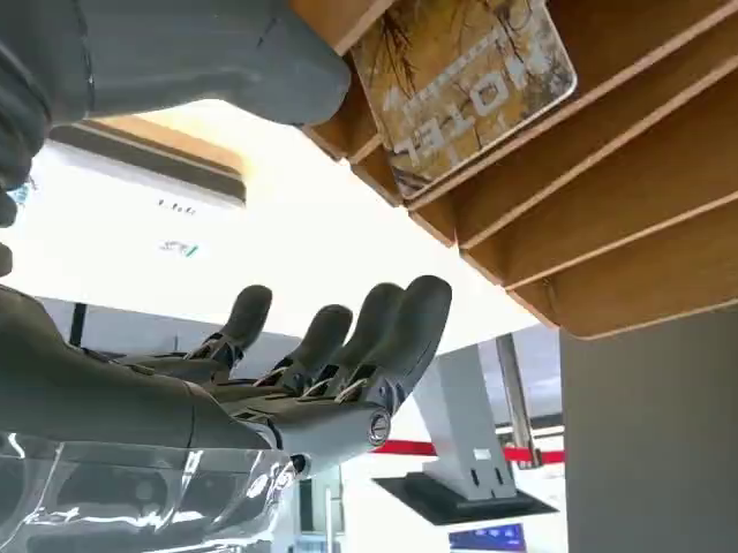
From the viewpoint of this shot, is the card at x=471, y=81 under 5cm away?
No

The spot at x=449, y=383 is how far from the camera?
The camera is 145.2cm from the spot at x=449, y=383.

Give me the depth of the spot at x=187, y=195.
It's about 28.3cm away.

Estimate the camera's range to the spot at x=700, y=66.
Somewhere near 12.1cm.

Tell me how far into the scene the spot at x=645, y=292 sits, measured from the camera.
Roughly 17.5cm from the viewpoint.

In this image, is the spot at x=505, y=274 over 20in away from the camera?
No

